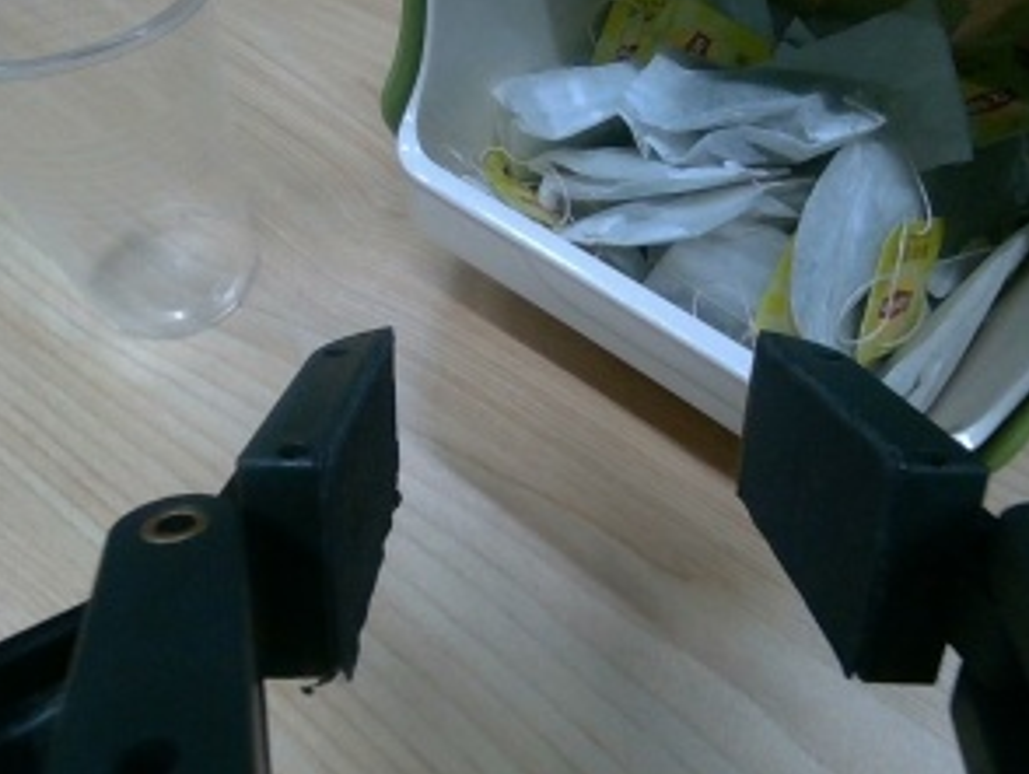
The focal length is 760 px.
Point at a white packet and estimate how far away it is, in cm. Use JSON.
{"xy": [866, 201], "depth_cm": 15.8}
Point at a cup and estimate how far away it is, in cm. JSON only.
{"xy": [50, 29], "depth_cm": 18.3}
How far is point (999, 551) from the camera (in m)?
0.068
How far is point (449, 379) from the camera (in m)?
0.211
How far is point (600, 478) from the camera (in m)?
0.195
